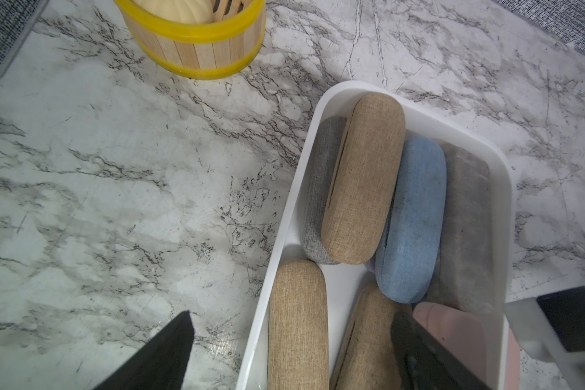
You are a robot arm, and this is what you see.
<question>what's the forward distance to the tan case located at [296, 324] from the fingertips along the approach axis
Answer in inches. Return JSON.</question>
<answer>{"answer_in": 2.8}</answer>
